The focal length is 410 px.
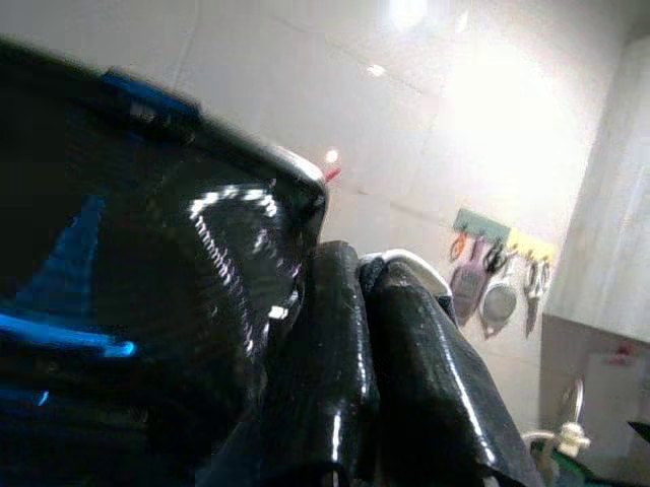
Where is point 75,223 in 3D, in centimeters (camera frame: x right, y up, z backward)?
(-23.3, 1.5, -38.1)

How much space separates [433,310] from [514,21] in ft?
3.584

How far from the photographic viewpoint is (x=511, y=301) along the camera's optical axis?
3.318ft

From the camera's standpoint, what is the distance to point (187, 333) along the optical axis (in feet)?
1.320

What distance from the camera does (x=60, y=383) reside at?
373 millimetres

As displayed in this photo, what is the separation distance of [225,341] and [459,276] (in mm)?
676

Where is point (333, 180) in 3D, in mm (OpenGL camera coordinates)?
(16, 120, -830)

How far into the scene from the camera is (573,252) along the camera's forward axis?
1029 mm

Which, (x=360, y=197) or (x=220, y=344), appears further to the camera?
(x=360, y=197)

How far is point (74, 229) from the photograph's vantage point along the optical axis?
1.244ft

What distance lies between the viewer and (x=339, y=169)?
32.80 inches

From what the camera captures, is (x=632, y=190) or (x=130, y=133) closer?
(x=130, y=133)

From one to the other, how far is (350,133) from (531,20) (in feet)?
1.760

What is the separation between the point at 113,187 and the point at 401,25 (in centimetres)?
70.3

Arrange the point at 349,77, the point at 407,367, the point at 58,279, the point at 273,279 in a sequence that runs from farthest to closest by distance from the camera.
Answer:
the point at 349,77 > the point at 273,279 > the point at 58,279 > the point at 407,367

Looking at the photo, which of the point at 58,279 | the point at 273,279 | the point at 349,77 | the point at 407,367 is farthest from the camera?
the point at 349,77

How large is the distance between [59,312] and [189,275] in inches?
4.65

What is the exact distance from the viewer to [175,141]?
451 millimetres

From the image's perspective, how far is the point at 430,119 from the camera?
35.13 inches

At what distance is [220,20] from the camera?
0.736 meters

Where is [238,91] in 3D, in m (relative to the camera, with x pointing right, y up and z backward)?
(-0.162, 0.273, -0.757)

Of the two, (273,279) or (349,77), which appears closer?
(273,279)

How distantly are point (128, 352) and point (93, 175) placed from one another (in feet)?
0.578
